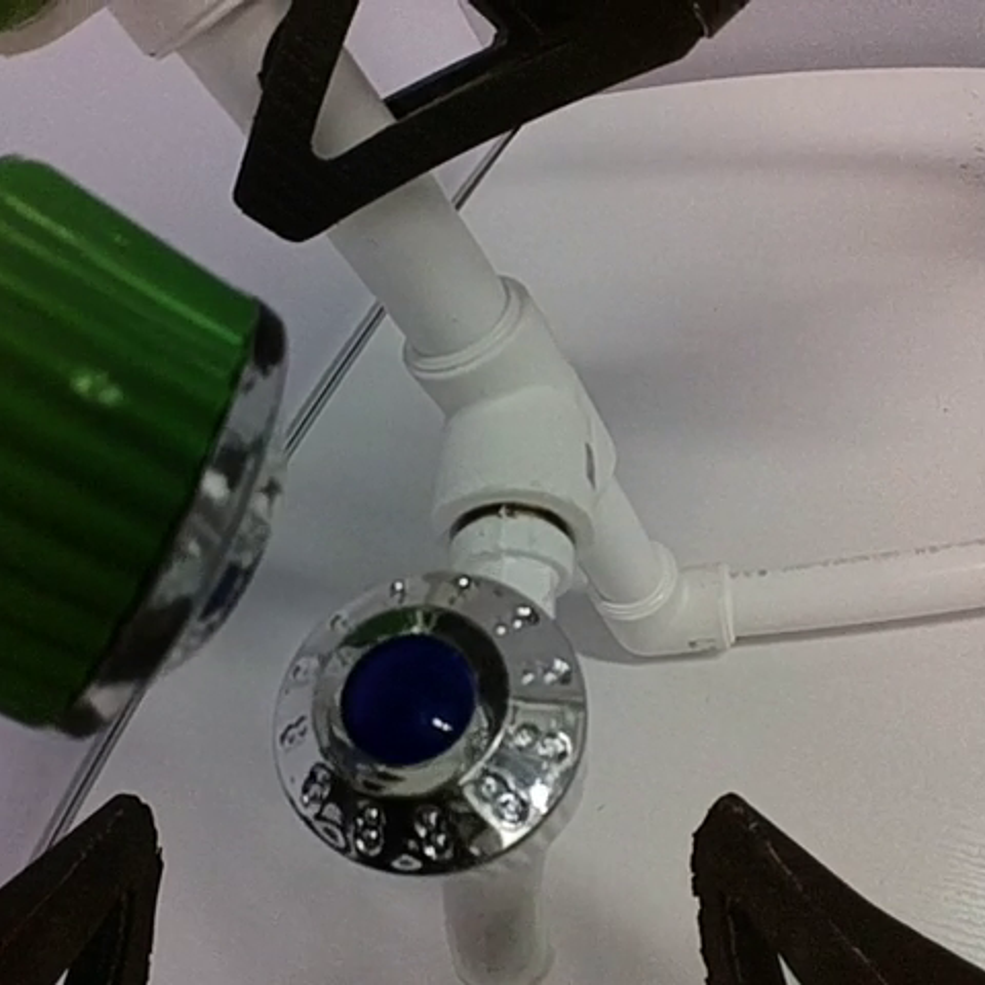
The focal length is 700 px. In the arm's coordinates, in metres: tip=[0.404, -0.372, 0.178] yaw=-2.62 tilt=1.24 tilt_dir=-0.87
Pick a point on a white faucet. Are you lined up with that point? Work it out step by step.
White faucet: pixel (431, 719)
Where the gripper would land if lowered straight down: (436, 833)
Error right in the image ≈ 0.016 m
Error up in the image ≈ 0.005 m
Image right, in the arm's axes = (cos(yaw), sin(yaw)) = (cos(-2.62), sin(-2.62)) = (-0.867, -0.498)
Image up, in the arm's axes = (-sin(yaw), cos(yaw)) = (0.498, -0.867)
Move = error right * image right + error up * image up = 0.016 * (-0.867, -0.498) + 0.005 * (0.498, -0.867) = (-0.011, -0.012) m
Goal = tip + move = (0.404, -0.372) + (-0.011, -0.012) = (0.393, -0.384) m
Length of the move = sqrt((-0.011)^2 + (-0.012)^2) = 0.016 m
Lined up (within 0.02 m)? 0.016 < 0.02, so yes
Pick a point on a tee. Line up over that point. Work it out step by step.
Tee: pixel (501, 411)
Where the gripper would land if lowered straight down: (436, 833)
Error right in the image ≈ 0.014 m
Error up in the image ≈ 0.091 m
Image right, in the arm's axes = (cos(yaw), sin(yaw)) = (cos(-2.62), sin(-2.62)) = (-0.867, -0.498)
Image up, in the arm's axes = (-sin(yaw), cos(yaw)) = (0.498, -0.867)
Move = error right * image right + error up * image up = 0.014 * (-0.867, -0.498) + 0.091 * (0.498, -0.867) = (0.033, -0.086) m
Goal = tip + move = (0.404, -0.372) + (0.033, -0.086) = (0.437, -0.458) m
Length of the move = sqrt(0.033^2 + (-0.086)^2) = 0.092 m
Already lined up (within 0.02 m)? 0.092 >= 0.02, so no
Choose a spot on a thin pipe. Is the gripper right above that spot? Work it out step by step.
Thin pipe: pixel (388, 234)
Where the gripper would land if lowered straight down: (436, 833)
Error right in the image ≈ 0.012 m (as if seen from straight overhead; perspective puts the point's pixel left of the landing spot)
Error up in the image ≈ 0.097 m
Image right, in the arm's axes = (cos(yaw), sin(yaw)) = (cos(-2.62), sin(-2.62)) = (-0.867, -0.498)
Image up, in the arm's axes = (-sin(yaw), cos(yaw)) = (0.498, -0.867)
Move = error right * image right + error up * image up = 0.012 * (-0.867, -0.498) + 0.097 * (0.498, -0.867) = (0.038, -0.090) m
Goal = tip + move = (0.404, -0.372) + (0.038, -0.090) = (0.442, -0.462) m
Length of the move = sqrt(0.038^2 + (-0.090)^2) = 0.098 m
Lined up (within 0.02 m)? 0.098 >= 0.02, so no
